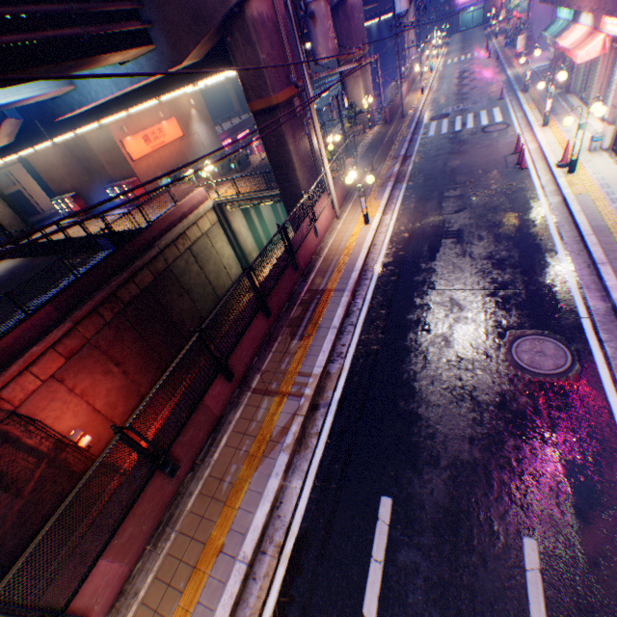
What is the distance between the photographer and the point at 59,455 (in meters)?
13.7

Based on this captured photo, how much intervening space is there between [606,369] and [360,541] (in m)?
5.78

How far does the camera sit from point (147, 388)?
57.5ft

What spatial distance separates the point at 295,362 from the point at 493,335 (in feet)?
16.2

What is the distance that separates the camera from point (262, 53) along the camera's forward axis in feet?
37.7

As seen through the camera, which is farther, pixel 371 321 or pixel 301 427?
pixel 371 321

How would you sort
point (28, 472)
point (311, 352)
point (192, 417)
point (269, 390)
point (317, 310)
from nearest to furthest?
point (192, 417) < point (269, 390) < point (311, 352) < point (317, 310) < point (28, 472)

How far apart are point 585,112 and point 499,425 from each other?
18041 mm

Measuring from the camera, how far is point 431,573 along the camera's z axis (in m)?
4.63

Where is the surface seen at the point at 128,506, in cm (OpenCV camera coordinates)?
(-310, 341, 532)

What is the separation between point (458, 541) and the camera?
15.8ft

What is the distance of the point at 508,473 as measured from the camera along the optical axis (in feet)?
17.3

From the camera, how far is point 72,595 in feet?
14.9

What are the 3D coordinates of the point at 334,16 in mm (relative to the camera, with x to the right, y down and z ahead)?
(1709, -19512, 20641)

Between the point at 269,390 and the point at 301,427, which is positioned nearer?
the point at 301,427

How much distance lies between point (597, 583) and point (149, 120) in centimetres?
3428

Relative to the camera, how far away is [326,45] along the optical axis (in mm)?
9648

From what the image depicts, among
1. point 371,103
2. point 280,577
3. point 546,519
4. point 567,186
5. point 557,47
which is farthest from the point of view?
point 371,103

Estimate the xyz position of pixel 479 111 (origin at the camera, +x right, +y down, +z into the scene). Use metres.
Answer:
(11.50, -13.25, 20.73)

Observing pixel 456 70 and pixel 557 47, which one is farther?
pixel 456 70

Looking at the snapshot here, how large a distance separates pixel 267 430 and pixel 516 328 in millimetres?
6335

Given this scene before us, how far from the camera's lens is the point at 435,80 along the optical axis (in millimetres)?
33062

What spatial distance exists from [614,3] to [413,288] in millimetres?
10192
